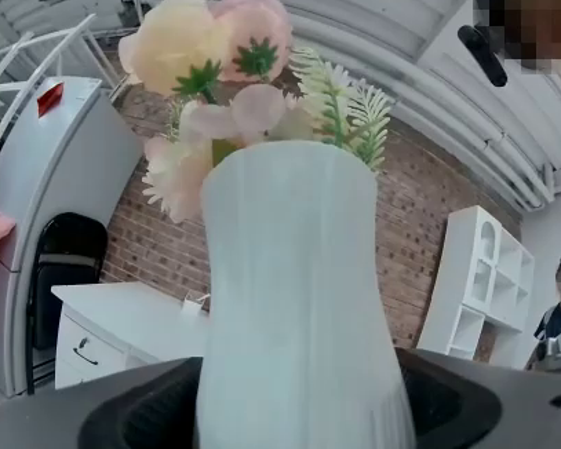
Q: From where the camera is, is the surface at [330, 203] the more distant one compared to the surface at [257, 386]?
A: Yes.
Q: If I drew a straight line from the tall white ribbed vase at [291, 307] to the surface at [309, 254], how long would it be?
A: Roughly 1.8 centimetres.
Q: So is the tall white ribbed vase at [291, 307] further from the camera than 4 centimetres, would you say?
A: Yes.
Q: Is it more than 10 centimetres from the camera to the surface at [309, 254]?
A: No.
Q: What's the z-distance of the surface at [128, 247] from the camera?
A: Roughly 110.2 centimetres.
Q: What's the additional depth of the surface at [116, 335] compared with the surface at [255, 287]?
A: Roughly 41.3 centimetres.
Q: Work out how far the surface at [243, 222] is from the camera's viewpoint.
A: Roughly 7.1 centimetres.
